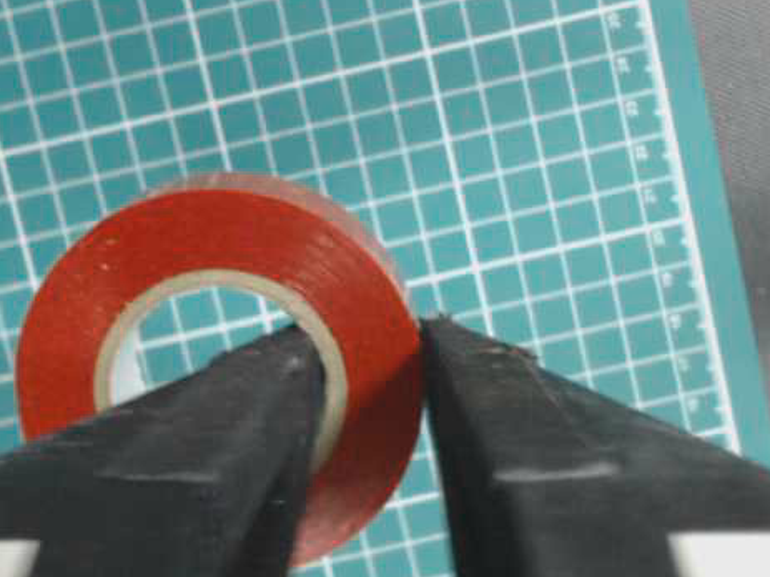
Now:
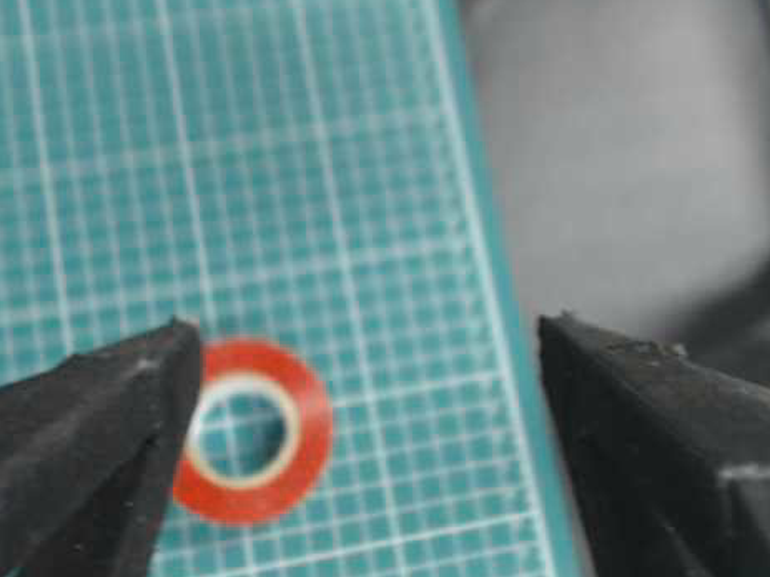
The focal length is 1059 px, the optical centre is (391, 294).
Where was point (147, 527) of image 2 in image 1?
on the gripper
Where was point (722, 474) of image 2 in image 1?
on the gripper
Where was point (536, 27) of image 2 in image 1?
out of view
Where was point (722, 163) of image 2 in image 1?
out of view
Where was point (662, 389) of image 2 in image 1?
on the gripper
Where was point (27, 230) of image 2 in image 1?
out of view
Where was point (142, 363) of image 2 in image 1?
on the gripper
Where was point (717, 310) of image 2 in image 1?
out of view
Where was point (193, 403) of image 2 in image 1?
moved
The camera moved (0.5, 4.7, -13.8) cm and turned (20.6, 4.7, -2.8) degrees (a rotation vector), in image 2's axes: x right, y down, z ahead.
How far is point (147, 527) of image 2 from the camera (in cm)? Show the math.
Match in image 1: it moves with the camera, so can't triangulate
Estimated depth ≈ 13.8 cm
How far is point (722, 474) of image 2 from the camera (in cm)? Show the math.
Match in image 1: it moves with the camera, so can't triangulate
Estimated depth ≈ 9.7 cm
